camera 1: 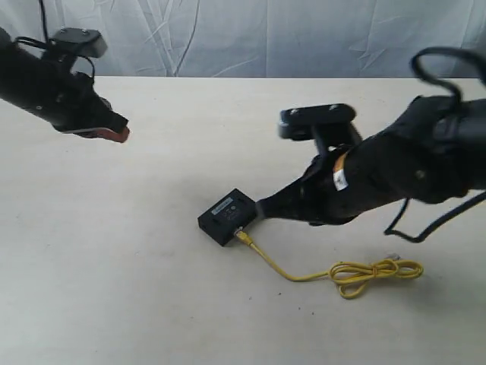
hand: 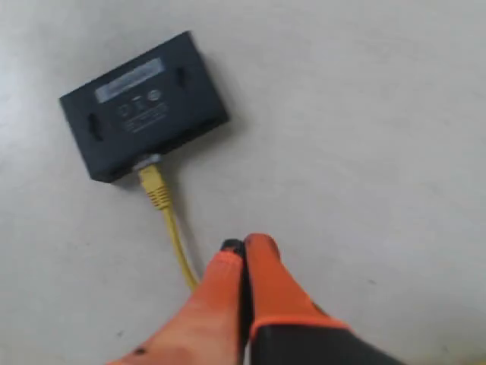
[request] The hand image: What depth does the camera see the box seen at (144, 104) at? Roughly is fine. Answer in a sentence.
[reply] The estimated depth of the box seen at (144, 104) from the camera is 8 inches.
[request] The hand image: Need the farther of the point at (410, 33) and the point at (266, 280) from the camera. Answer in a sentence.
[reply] Between the point at (410, 33) and the point at (266, 280), the object deeper in the scene is the point at (410, 33).
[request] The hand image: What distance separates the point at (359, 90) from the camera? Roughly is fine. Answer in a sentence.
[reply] Measured from the camera, the point at (359, 90) is 9 inches away.
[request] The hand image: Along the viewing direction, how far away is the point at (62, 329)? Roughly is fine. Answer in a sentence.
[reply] The photo places the point at (62, 329) at a depth of 9 inches.
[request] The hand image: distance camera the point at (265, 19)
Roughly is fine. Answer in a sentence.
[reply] Seen from the camera, the point at (265, 19) lies at a depth of 9 inches.
